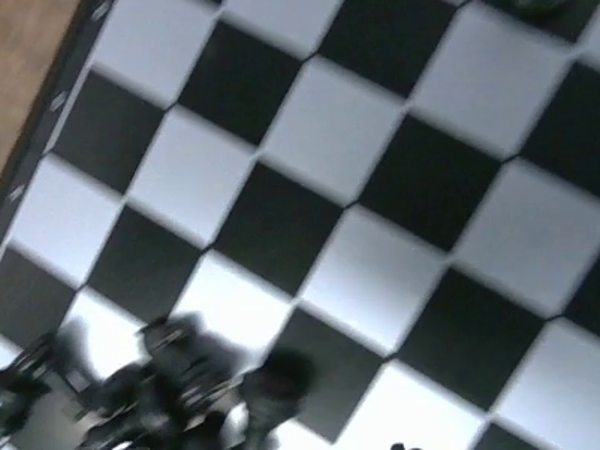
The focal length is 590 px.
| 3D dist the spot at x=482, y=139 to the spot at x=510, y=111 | 1.0 cm. |
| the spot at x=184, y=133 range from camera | 18.1 cm. |
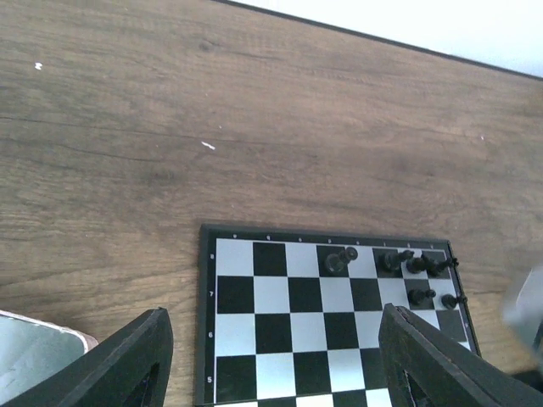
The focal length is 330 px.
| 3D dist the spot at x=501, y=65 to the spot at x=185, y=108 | 66.0 cm. |
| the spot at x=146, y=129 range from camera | 33.7 cm. |
